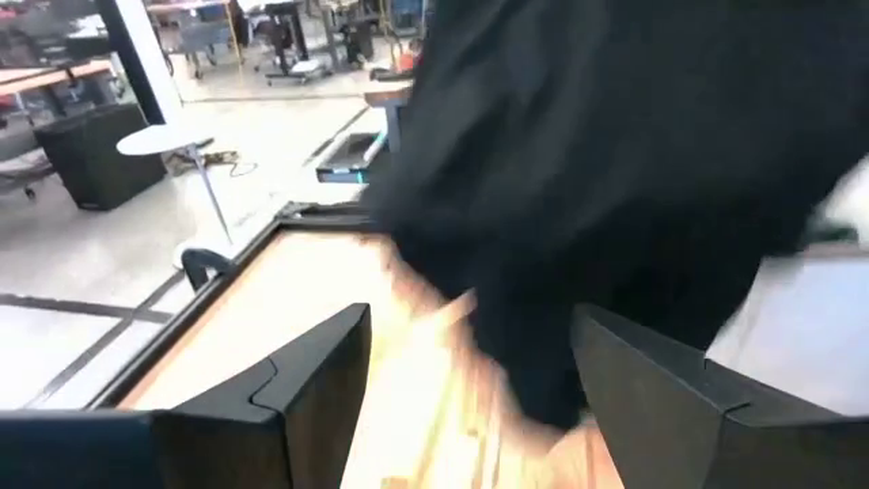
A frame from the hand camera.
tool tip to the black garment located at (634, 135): 0.06m.
